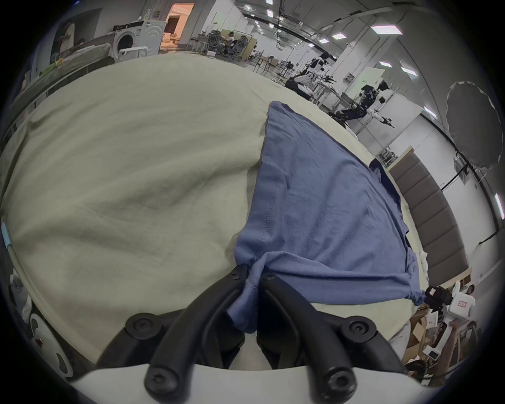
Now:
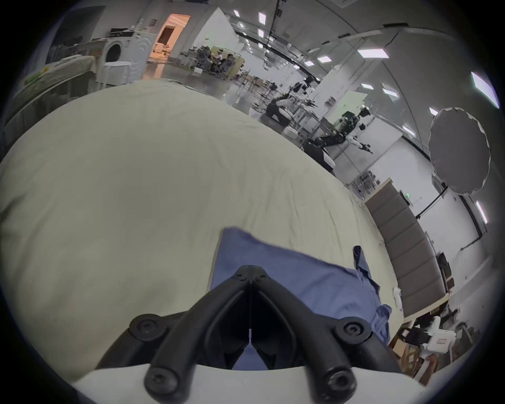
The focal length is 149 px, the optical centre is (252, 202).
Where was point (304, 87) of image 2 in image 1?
[321, 63]
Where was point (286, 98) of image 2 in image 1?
[303, 74]
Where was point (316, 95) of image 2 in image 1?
[334, 72]
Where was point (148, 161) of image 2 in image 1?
[198, 83]
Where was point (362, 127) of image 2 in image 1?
[382, 100]
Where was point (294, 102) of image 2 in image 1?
[312, 78]
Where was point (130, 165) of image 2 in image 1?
[183, 83]
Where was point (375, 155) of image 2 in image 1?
[397, 129]
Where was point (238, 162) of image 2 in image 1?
[268, 97]
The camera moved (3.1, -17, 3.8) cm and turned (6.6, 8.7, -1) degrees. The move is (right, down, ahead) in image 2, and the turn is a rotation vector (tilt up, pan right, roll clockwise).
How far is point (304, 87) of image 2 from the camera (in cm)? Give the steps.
Match in image 1: (321, 63)
Lens distortion: too large to triangulate
Depth ≈ 277.3 cm
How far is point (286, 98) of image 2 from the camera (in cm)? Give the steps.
Match in image 1: (303, 74)
Lens distortion: too large to triangulate
Depth ≈ 315.9 cm
